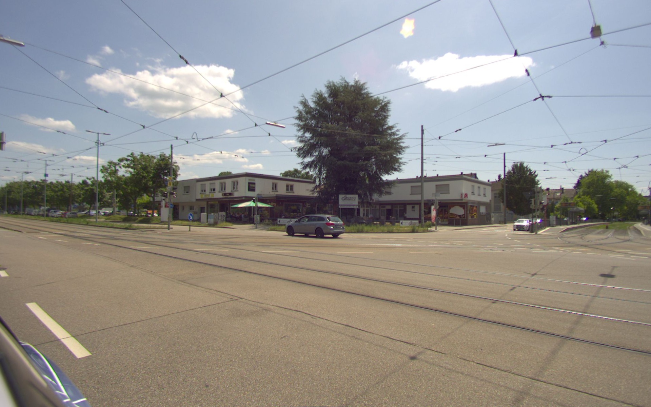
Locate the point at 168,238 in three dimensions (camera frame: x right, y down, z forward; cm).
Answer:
(-769, 178, 1714)

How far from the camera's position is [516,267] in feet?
29.3

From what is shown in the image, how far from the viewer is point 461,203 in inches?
1980

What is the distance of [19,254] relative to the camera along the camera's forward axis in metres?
10.0

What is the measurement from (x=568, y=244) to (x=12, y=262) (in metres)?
21.4

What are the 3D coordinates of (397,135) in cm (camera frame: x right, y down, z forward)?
(922, -779, 4037)

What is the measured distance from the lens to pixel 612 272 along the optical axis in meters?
8.28

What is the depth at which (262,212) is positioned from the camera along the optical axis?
148 feet

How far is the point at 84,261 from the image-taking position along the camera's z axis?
8897 mm

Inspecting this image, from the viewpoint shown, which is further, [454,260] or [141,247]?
[141,247]

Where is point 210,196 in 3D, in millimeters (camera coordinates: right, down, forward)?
(-17260, -815, 53177)

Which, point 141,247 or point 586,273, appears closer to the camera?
point 586,273

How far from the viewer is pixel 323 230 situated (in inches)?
834

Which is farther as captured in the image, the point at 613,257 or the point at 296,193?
the point at 296,193

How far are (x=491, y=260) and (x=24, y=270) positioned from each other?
38.9 ft

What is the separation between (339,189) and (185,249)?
3094 cm

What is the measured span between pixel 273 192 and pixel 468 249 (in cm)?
3535

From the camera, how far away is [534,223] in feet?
118

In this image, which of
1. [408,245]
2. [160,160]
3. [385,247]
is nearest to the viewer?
[385,247]

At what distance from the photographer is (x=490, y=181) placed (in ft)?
191

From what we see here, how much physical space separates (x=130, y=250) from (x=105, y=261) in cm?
305

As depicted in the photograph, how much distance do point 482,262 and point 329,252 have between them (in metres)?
4.80

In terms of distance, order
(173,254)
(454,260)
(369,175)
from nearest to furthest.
(454,260) → (173,254) → (369,175)
